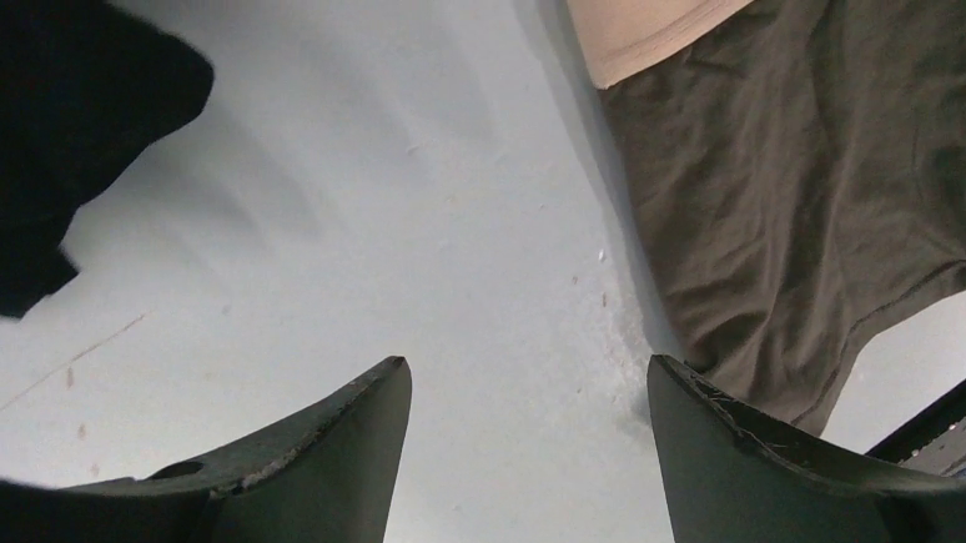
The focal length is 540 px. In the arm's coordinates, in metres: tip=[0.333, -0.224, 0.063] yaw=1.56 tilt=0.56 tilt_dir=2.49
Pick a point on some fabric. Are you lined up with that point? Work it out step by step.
Fabric: pixel (799, 134)
Spot straight below the gripper: (477, 296)
Offset right in the picture ≈ 0.128 m
Offset up in the picture ≈ 0.051 m
Picture right, in the arm's axes = (cos(yaw), sin(yaw)) = (cos(1.56), sin(1.56)) = (0.011, 1.000)
Picture up, in the arm's axes = (-sin(yaw), cos(yaw)) = (-1.000, 0.011)
Move = offset right × picture right + offset up × picture up = 0.128 × (0.011, 1.000) + 0.051 × (-1.000, 0.011) = (-0.050, 0.129) m
New position = tip + move = (0.333, -0.224) + (-0.050, 0.129) = (0.283, -0.095) m
Length of the move = √((-0.050)² + 0.129²) = 0.138 m
Lined up (within 0.02 m)? 0.138 ≥ 0.02, so no
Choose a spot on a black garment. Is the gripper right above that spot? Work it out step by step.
Black garment: pixel (104, 81)
Spot straight below the gripper: (477, 296)
Offset right in the picture ≈ -0.084 m
Offset up in the picture ≈ 0.076 m
Picture right, in the arm's axes = (cos(yaw), sin(yaw)) = (cos(1.56), sin(1.56)) = (0.011, 1.000)
Picture up, in the arm's axes = (-sin(yaw), cos(yaw)) = (-1.000, 0.011)
Move = offset right × picture right + offset up × picture up = -0.084 × (0.011, 1.000) + 0.076 × (-1.000, 0.011) = (-0.077, -0.083) m
New position = tip + move = (0.333, -0.224) + (-0.077, -0.083) = (0.256, -0.307) m
Length of the move = √((-0.077)² + (-0.083)²) = 0.113 m
Lined up (within 0.02 m)? 0.113 ≥ 0.02, so no
